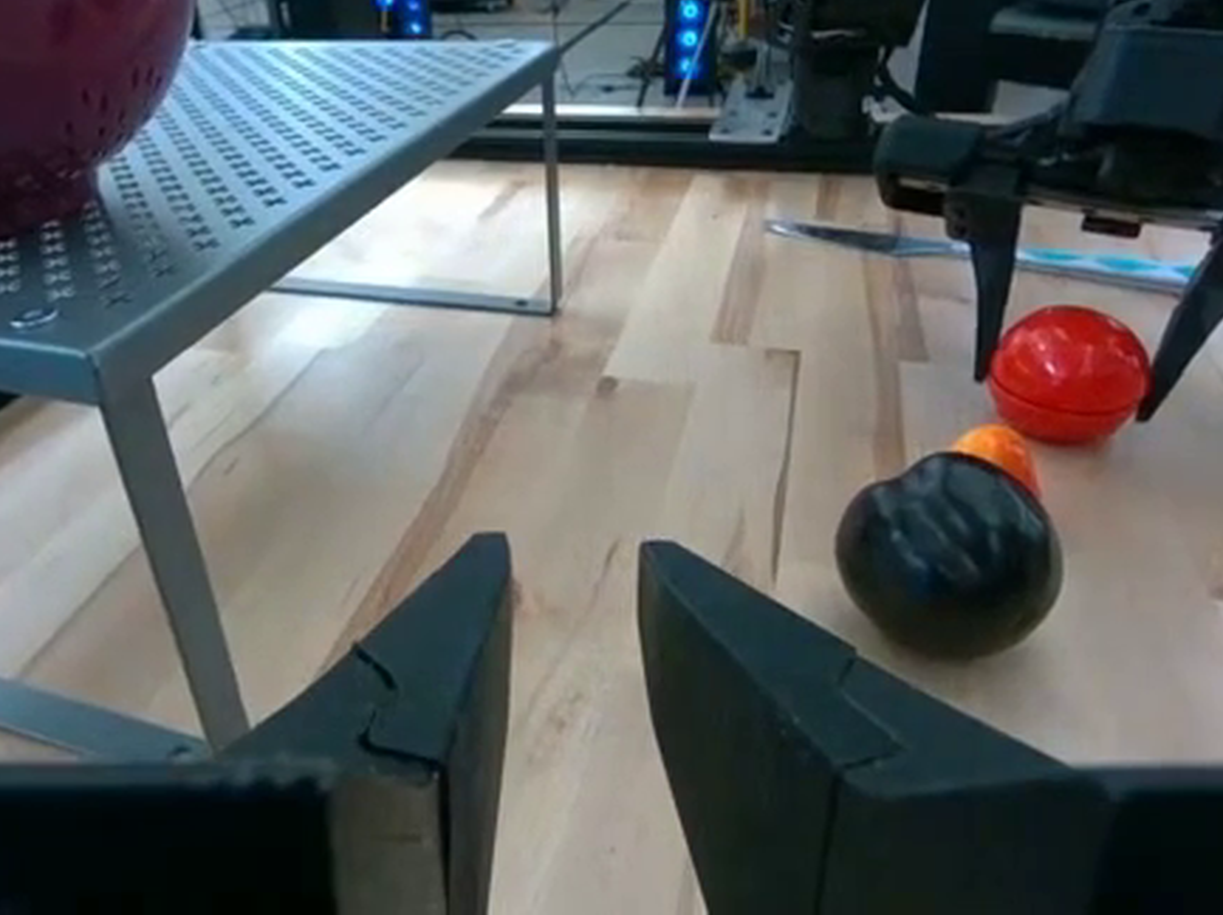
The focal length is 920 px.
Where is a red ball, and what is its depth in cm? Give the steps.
Pixel: (1069, 365)
Edges: (1069, 306), (1069, 441)
Span in pixels = 441 - 306 = 135 px
True span ≈ 5.3 cm
Depth = focal length × true span / span in pixels = 920 × 5.3 / 135 = 36.1 cm
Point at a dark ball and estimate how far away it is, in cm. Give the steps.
Pixel: (944, 537)
Edges: (879, 627), (1020, 485)
Span in pixels = √((1020 - 879)² + (627 - 485)²) = 200 px
True span ≈ 5.6 cm
Depth = focal length × true span / span in pixels = 920 × 5.6 / 200 = 25.8 cm
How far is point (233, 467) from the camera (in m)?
0.380
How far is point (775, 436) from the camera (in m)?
0.373
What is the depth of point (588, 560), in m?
0.315
